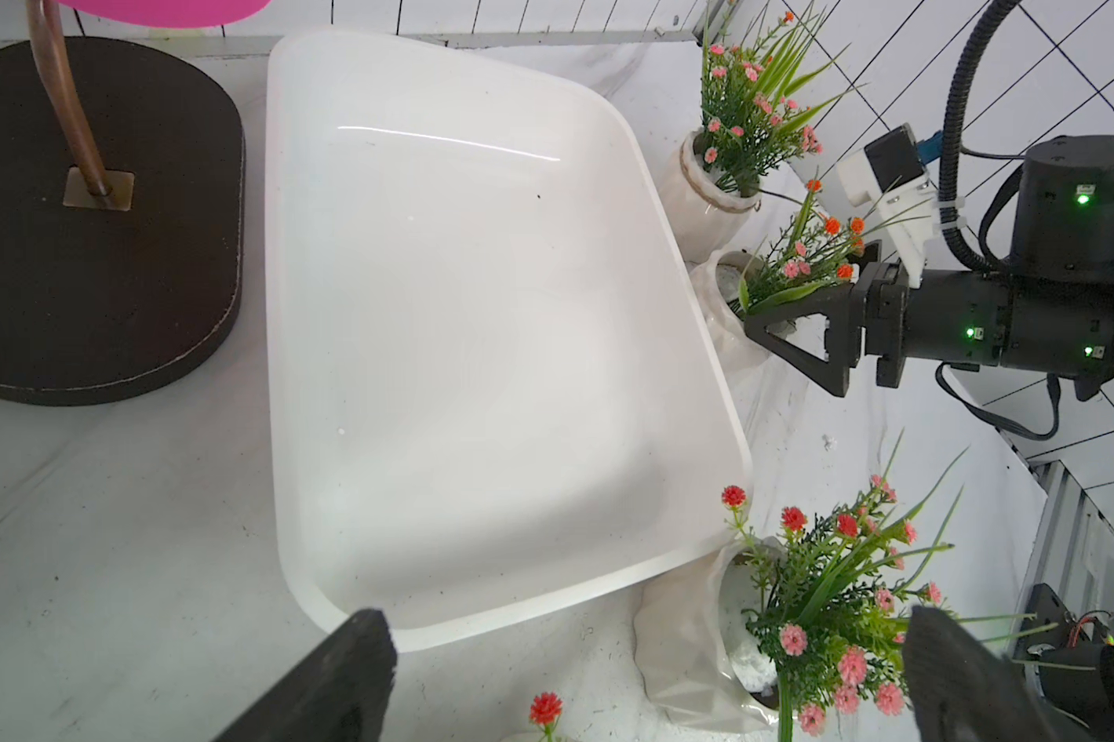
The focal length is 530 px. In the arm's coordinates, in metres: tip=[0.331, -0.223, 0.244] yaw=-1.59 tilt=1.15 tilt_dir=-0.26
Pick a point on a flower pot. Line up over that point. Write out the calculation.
Flower pot: pixel (702, 211)
Where the gripper would land: (417, 697)
Error right in the picture ≈ 0.150 m
Error up in the picture ≈ 0.330 m
Picture right, in the arm's axes = (cos(yaw), sin(yaw)) = (cos(-1.59), sin(-1.59)) = (-0.019, -1.000)
Picture up, in the arm's axes = (-sin(yaw), cos(yaw)) = (1.000, -0.019)
Move = error right · picture right + error up · picture up = 0.150 · (-0.019, -1.000) + 0.330 · (1.000, -0.019) = (0.327, -0.156) m
Goal = tip + move = (0.331, -0.223) + (0.327, -0.156) = (0.658, -0.379) m
Length of the move = √(0.327² + (-0.156)²) = 0.362 m
Already lined up (within 0.02 m)? 0.362 ≥ 0.02, so no
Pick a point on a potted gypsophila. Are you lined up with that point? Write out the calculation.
Potted gypsophila: pixel (755, 129)
Where the gripper would land: (417, 697)
Error right in the picture ≈ 0.164 m
Error up in the picture ≈ 0.368 m
Picture right, in the arm's axes = (cos(yaw), sin(yaw)) = (cos(-1.59), sin(-1.59)) = (-0.019, -1.000)
Picture up, in the arm's axes = (-sin(yaw), cos(yaw)) = (1.000, -0.019)
Move = error right · picture right + error up · picture up = 0.164 · (-0.019, -1.000) + 0.368 · (1.000, -0.019) = (0.365, -0.171) m
Goal = tip + move = (0.331, -0.223) + (0.365, -0.171) = (0.696, -0.394) m
Length of the move = √(0.365² + (-0.171)²) = 0.403 m
Lined up (within 0.02 m)? 0.403 ≥ 0.02, so no
